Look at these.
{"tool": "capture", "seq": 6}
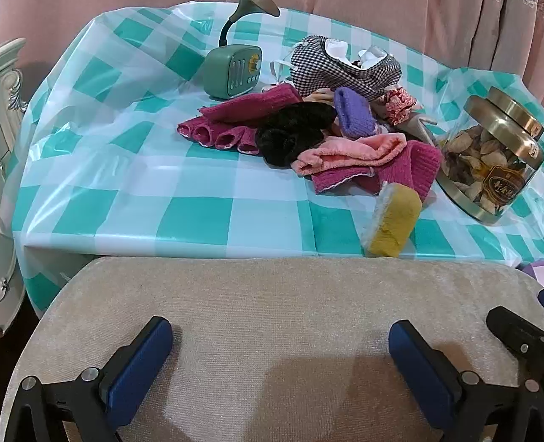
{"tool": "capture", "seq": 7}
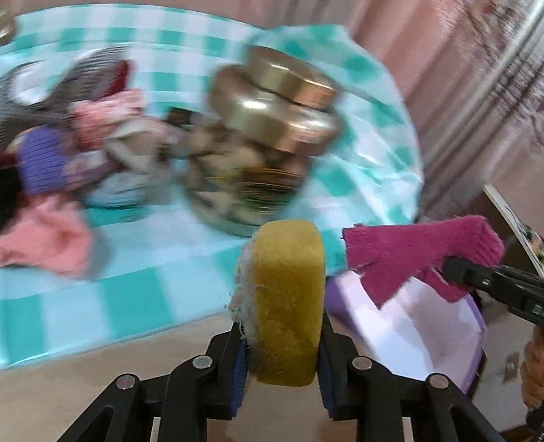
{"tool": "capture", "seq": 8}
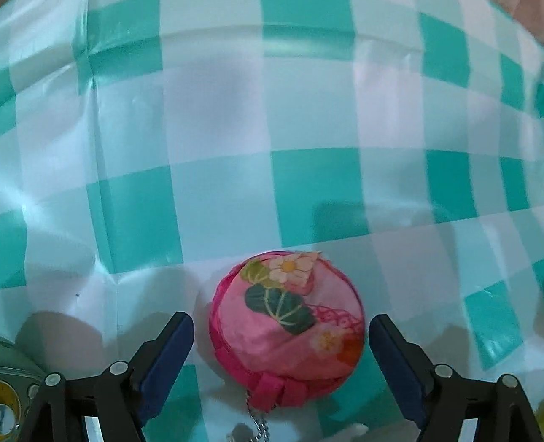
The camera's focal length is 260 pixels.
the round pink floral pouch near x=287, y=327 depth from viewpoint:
4.1 inches
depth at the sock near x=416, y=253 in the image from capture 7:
6.7 inches
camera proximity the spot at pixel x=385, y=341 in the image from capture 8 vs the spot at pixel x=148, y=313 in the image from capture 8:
the spot at pixel x=385, y=341 in the image from capture 8
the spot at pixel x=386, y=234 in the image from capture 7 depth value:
7.4 inches
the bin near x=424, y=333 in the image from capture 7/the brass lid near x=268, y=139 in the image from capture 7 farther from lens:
the bin
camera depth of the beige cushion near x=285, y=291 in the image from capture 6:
5.7 inches
